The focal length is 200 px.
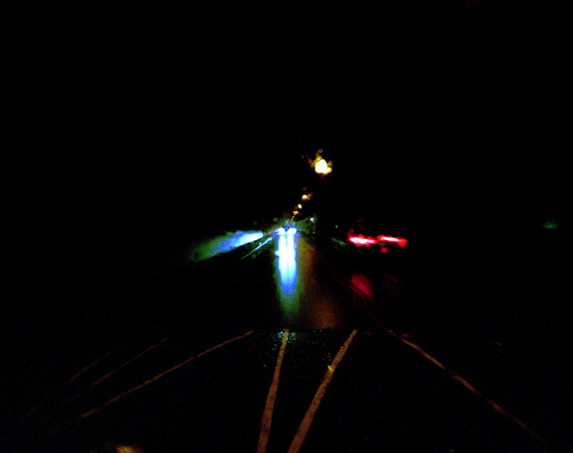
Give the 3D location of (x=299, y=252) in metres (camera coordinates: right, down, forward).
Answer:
(0.74, 1.50, 12.80)

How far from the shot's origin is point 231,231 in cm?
1300

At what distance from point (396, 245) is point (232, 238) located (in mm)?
9738

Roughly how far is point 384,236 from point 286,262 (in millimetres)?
4610

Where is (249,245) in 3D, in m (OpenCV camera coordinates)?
(-3.13, 1.36, 16.70)

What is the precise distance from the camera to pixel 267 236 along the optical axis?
31796 millimetres

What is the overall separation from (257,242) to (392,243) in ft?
45.0

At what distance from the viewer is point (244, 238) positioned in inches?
651

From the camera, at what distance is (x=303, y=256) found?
36.2ft

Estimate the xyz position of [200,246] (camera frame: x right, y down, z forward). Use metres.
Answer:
(-3.54, 0.70, 8.19)

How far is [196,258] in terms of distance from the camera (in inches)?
306

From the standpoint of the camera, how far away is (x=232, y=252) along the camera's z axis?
12.2 m

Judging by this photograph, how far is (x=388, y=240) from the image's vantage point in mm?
6161

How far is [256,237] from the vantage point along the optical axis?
2243cm

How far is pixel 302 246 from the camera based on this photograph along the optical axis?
1698 cm
